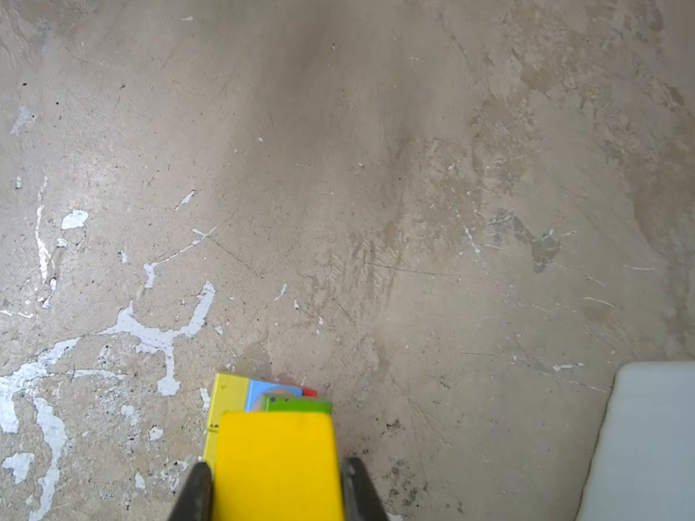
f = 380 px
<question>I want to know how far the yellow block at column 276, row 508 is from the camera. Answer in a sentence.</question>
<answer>Its depth is about 3.3 in.</answer>
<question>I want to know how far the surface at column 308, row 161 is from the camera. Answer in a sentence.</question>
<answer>Its depth is about 11.2 in.</answer>
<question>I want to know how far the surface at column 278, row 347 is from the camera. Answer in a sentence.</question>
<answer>Its depth is about 9.9 in.</answer>
